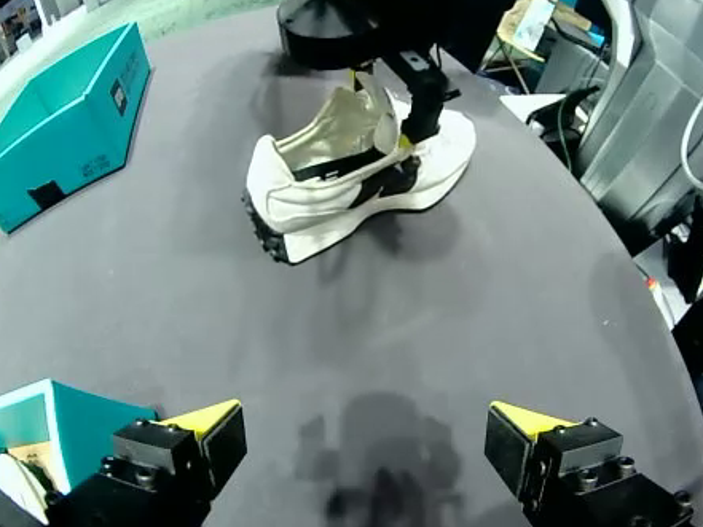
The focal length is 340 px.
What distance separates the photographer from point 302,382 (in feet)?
0.92

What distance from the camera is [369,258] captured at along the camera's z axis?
34.3 cm

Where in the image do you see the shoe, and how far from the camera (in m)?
[354, 185], 0.297 m

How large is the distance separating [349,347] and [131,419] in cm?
20.9

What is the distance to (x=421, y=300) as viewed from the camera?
321 millimetres

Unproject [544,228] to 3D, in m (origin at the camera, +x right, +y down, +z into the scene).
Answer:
(0.237, -0.047, 0.369)

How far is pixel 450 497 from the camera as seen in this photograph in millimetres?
229

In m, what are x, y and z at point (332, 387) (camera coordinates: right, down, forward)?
(-0.018, 0.107, 0.279)

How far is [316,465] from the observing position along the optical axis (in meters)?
0.25

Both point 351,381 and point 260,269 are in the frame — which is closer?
point 351,381

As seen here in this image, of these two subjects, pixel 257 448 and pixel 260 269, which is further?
pixel 260 269

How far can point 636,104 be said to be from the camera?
0.45 meters

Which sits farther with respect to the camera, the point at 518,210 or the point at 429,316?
the point at 518,210

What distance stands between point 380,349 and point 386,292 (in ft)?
0.19

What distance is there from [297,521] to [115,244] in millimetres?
373

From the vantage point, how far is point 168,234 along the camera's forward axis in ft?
1.17

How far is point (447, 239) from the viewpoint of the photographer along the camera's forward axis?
0.36m

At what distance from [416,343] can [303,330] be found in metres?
0.10
